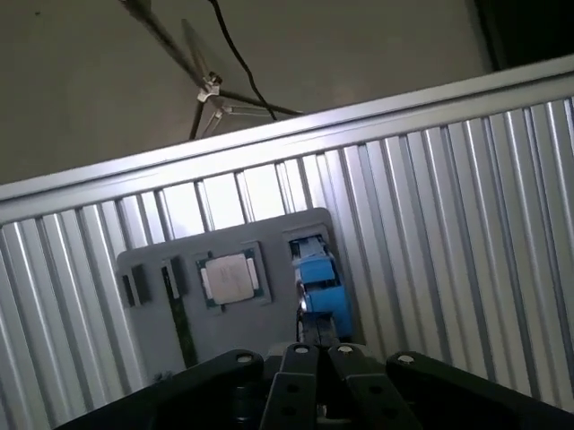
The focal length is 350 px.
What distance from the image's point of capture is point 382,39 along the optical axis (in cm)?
109.8

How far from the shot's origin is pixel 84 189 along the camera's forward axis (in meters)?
0.336

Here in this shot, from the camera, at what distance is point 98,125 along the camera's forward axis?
111.9cm

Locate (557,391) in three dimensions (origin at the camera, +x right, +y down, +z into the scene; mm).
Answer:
(266, 172, 345)

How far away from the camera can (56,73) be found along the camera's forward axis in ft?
3.661

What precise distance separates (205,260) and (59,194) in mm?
159

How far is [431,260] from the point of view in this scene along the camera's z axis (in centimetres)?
33.9

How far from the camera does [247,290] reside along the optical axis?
12.54 inches

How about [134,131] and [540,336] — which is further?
[134,131]

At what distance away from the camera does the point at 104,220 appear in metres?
0.336

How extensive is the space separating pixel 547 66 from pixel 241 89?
2.959 ft

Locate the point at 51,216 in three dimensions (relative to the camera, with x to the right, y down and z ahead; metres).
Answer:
(-0.229, -0.001, 0.335)

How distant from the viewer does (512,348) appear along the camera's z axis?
34.2 centimetres

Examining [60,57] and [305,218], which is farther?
[60,57]

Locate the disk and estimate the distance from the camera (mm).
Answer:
[318,282], 175 mm

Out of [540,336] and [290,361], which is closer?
[290,361]

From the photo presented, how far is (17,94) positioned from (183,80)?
54.6cm

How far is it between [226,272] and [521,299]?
0.287 metres
